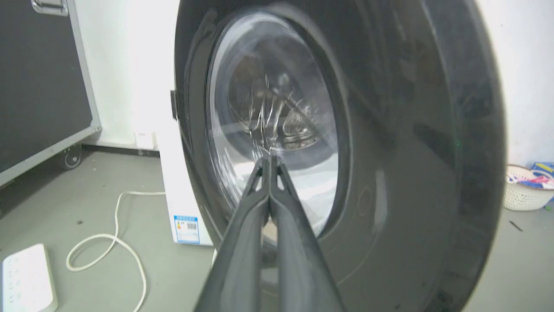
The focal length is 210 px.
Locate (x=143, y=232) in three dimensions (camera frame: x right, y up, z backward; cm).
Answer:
(-44.2, -27.6, -70.4)

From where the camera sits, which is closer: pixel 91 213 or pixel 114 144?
pixel 91 213

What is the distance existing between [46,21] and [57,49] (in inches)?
4.10

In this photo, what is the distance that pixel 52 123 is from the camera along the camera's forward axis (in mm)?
828

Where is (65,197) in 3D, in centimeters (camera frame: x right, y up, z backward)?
(-85.4, -18.8, -82.7)

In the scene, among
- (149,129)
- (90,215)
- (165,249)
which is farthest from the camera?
(149,129)

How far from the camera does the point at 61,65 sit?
82.6cm

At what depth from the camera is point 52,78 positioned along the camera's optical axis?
31.48 inches

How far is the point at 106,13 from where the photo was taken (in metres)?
0.85

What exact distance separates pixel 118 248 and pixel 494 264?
1.26 m

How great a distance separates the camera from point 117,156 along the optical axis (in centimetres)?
113.3

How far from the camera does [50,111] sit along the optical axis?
813 millimetres

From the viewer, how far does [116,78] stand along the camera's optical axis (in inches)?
38.24

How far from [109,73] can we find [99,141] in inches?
15.52

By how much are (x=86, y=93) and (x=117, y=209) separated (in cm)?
60.4

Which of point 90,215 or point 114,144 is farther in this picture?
point 114,144

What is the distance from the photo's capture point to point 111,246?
0.65 m
